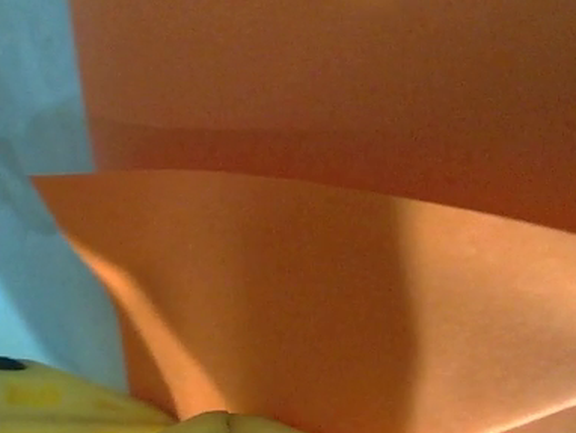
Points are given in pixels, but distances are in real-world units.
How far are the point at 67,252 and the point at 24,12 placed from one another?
47 millimetres

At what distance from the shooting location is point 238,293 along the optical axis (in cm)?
8.4

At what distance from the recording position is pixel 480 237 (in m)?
0.064

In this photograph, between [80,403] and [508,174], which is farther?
[80,403]

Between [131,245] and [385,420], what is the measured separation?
1.82 inches

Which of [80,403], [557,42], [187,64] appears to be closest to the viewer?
[557,42]

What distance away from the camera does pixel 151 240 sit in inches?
3.57

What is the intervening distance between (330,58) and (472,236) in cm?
2.6

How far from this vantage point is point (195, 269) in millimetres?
87

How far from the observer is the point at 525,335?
6.4cm

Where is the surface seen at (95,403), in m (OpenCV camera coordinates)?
(-0.035, 0.035, 0.106)

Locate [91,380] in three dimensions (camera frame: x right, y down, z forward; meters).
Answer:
(-0.043, 0.036, 0.125)

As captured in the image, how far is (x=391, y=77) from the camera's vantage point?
2.66 inches

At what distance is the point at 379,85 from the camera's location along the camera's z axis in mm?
69

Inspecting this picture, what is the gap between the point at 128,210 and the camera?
0.092 meters

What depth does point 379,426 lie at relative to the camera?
7.7cm

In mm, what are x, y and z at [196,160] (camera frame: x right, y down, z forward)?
(-14, -8, 88)

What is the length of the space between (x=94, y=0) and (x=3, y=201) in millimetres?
57

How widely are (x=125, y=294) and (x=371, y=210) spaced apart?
0.049 metres

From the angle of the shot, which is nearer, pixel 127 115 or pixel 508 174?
pixel 508 174

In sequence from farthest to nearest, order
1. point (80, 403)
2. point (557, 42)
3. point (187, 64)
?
point (80, 403) > point (187, 64) > point (557, 42)

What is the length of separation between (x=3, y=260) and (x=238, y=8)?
0.302 ft
